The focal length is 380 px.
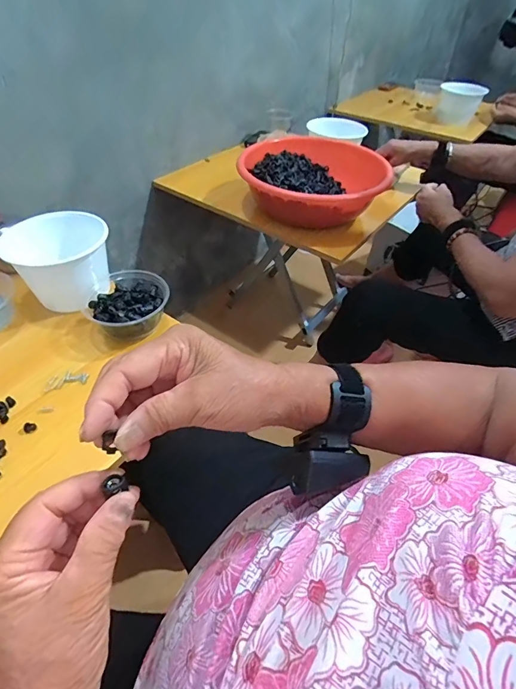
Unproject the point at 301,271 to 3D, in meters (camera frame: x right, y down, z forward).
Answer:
(0.167, -0.276, 1.436)

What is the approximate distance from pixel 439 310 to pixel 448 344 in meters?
0.095

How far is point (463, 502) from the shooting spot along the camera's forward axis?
0.206m

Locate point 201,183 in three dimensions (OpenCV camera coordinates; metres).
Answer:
(-0.191, -0.544, 1.281)

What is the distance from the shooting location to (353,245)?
850 mm

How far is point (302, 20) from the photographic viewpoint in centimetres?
114.2

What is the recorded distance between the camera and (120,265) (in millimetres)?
1036

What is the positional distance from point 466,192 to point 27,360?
3.864 feet

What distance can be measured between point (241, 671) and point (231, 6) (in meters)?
1.294

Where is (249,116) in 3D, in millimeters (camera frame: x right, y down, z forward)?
(-24, -683, 1132)

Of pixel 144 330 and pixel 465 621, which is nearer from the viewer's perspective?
pixel 465 621

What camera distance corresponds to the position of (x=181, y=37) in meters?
0.932

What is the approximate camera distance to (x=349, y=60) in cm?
135.2

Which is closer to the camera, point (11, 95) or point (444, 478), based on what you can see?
point (444, 478)

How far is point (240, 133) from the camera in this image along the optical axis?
1.177 m

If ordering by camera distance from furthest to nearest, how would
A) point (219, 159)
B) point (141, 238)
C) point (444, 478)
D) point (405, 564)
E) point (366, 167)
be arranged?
point (219, 159) > point (141, 238) > point (366, 167) > point (444, 478) > point (405, 564)

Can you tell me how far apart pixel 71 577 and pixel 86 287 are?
0.554 meters

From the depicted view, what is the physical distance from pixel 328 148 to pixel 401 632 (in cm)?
101.3

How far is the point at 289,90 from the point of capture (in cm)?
131.8

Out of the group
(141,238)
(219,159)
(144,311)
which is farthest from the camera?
(219,159)

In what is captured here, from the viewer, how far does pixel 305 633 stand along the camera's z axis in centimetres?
20.6

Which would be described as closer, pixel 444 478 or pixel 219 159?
pixel 444 478

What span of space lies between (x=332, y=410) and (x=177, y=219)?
1.016 m
